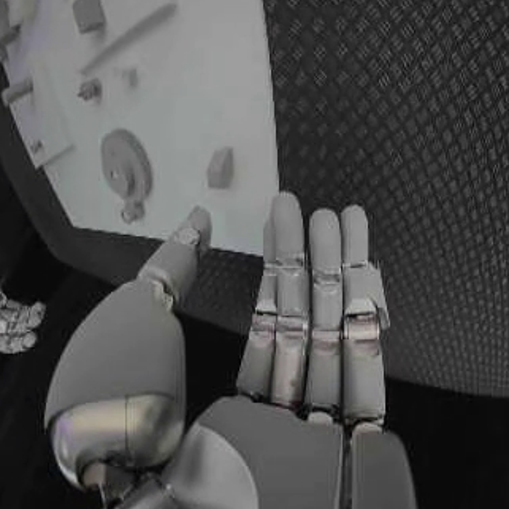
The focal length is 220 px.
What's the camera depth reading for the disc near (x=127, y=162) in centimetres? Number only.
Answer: 17.3
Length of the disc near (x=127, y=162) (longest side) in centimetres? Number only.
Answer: 7.4
